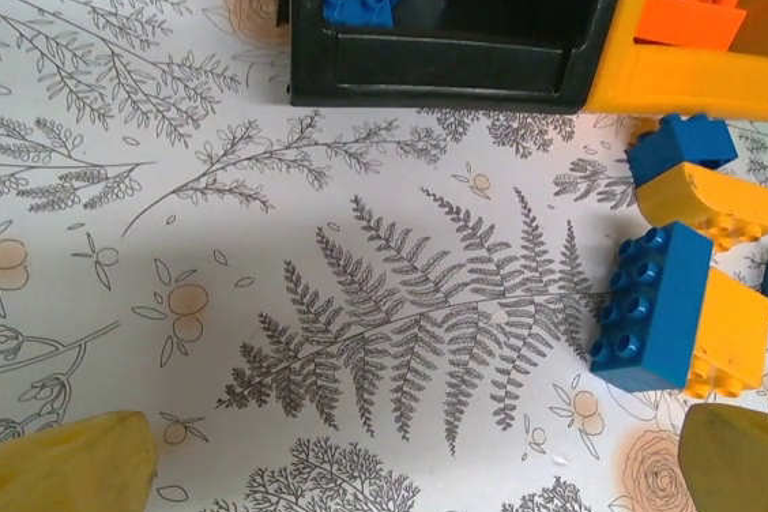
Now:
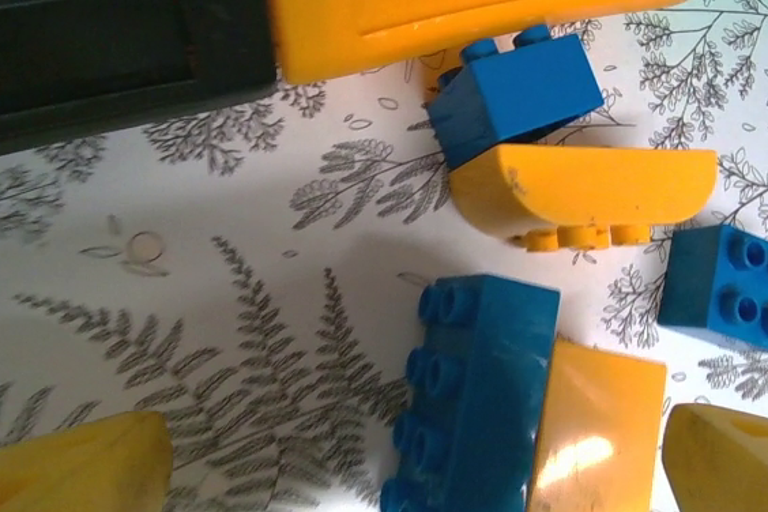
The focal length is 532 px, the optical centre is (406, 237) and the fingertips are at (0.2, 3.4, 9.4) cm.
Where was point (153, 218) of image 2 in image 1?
[486, 169]
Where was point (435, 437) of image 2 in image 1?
[644, 301]
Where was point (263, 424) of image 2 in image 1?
[528, 292]
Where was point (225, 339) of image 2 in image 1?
[514, 240]
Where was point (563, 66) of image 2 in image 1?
[717, 133]
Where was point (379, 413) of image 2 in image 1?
[589, 308]
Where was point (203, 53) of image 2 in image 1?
[565, 84]
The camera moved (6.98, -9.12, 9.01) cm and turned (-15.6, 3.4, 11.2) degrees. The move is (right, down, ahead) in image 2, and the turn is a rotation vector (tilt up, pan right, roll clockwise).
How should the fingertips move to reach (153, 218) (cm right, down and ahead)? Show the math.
In image 1: (486, 169)
Lens distortion: small
Corrected for the turn = (486, 169) rotated by (15.6, -3.4, -11.2) degrees = (428, 2)
Shift in x = 428 - 153 = 275 px
Pixels from centre = 428 - 406 = 22 px
Depth = (focal length * move right - pixels from centre * move ahead) / shift = (532 * 6.98 - 22 * 9.01) / 275 = (3713.36 - 198.22) / 275 = 3515.14 / 275 = 12.8 cm
Right of the camera = (x - centre x) * depth / focal length = (153 - 406) * 12.8 / 532 = -6.1 cm
Down from the camera = (y - centre y) * depth / focal length = (218 - 237) * 12.8 / 532 = -0.5 cm
Offset = (right, down, depth) - fingertips = (-6.1, -0.5, 12.8) - (0.2, 3.4, 9.4) = (-6.3, -3.9, 3.4) cm
Between the fingers? no
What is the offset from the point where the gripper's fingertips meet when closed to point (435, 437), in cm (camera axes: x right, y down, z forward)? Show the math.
In image 1: (644, 301)
Lens distortion: small
Corrected for the turn = (644, 301) rotated by (15.6, -3.4, -11.2) degrees = (604, 112)
Shift in y = 112 - 437 = -325 px
Pixels from centre = 112 - 237 = -125 px
Depth = (focal length * move down - pixels from centre * move ahead) / shift = (532 * (-9.12) - (-125) * 9.01) / (-325) = (-4851.84 - (-1126.25)) / (-325) = -3725.59 / (-325) = 11.5 cm
Right of the camera = (x - centre x) * depth / focal length = (435 - 406) * 11.5 / 532 = 0.6 cm
Down from the camera = (y - centre y) * depth / focal length = (437 - 237) * 11.5 / 532 = 4.3 cm
Offset = (right, down, depth) - fingertips = (0.6, 4.3, 11.5) - (0.2, 3.4, 9.4) = (0.4, 0.9, 2.1) cm
Between the fingers? maybe
